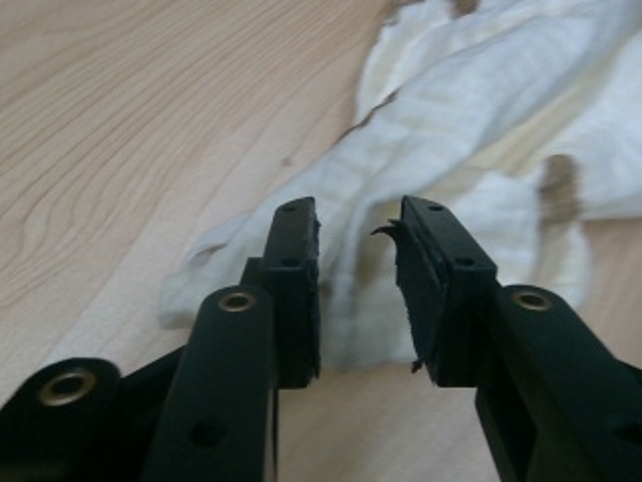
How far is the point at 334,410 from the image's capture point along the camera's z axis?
0.132 m

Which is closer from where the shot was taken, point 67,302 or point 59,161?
point 67,302

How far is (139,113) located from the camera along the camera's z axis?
174mm

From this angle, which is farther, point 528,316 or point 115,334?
point 115,334

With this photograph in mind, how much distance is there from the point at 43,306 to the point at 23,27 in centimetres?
13.0

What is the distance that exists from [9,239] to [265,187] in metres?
0.089

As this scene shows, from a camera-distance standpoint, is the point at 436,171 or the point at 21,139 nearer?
the point at 436,171

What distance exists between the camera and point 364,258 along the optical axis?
117 millimetres

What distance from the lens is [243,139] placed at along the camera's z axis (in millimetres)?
171

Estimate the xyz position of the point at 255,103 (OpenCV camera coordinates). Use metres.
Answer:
(-0.027, -0.056, 0.179)

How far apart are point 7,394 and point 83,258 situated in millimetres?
46

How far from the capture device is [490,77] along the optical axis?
158 mm

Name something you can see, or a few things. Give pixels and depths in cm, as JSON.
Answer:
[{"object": "cloth", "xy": [464, 131], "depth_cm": 14.5}]

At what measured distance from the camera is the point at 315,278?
0.287 ft

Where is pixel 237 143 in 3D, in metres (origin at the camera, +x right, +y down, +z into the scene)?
(-0.032, -0.038, 0.170)

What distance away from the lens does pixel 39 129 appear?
0.168m

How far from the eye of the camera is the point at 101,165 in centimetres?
16.3

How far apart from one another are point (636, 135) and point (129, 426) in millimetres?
184
